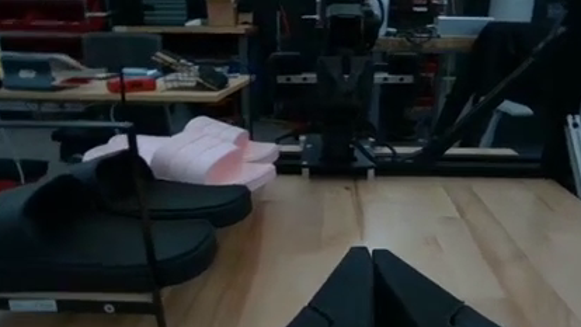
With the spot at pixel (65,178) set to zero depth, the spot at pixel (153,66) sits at 204.4 cm.
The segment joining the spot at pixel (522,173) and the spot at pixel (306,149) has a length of 38.2 cm.
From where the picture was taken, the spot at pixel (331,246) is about 53.5 cm away.
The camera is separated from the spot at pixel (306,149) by 82.4 cm.
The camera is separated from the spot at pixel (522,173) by 75.8 cm.
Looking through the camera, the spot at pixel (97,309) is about 35.3 cm away.
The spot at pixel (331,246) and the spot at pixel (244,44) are 363.1 cm apart.
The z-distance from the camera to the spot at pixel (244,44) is 396.8 cm.
